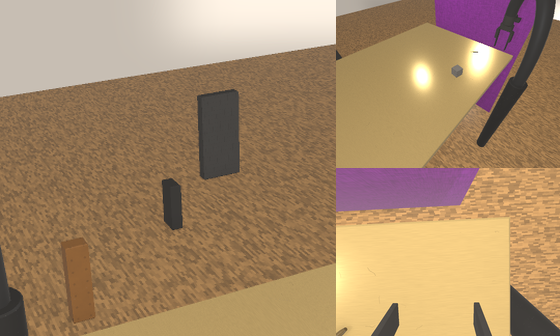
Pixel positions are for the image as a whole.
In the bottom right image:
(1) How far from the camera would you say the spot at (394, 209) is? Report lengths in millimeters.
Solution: 1065
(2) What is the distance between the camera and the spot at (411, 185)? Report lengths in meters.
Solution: 0.531
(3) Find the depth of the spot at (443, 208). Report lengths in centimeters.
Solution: 106.4
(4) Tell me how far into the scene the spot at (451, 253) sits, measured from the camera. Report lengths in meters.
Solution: 0.200
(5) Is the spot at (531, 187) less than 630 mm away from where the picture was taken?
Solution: No.
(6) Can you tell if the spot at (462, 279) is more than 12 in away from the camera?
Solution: No.
